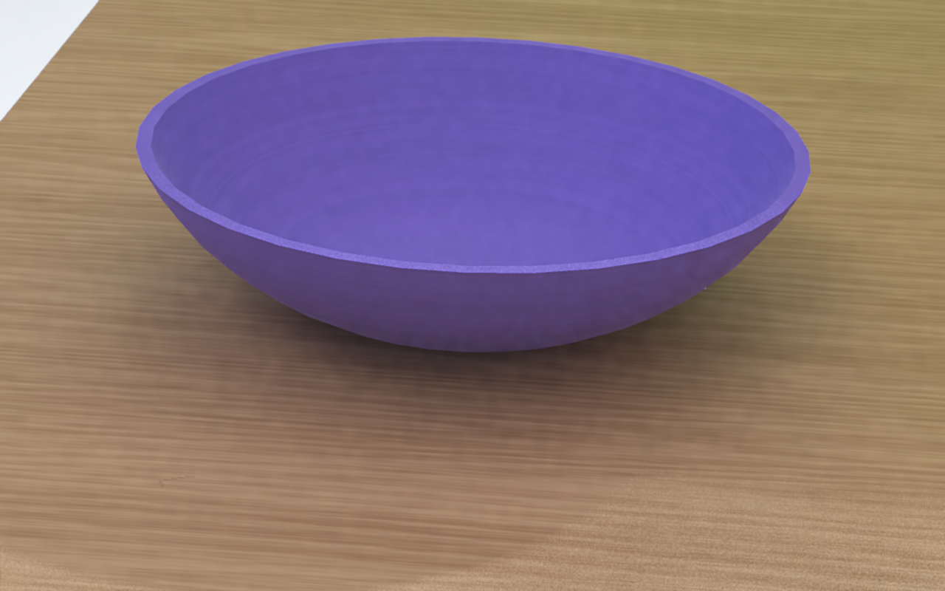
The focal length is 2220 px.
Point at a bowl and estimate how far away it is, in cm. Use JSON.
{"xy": [472, 185], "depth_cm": 50.2}
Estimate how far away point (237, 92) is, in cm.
48.7
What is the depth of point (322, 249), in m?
0.398
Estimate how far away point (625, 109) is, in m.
0.502
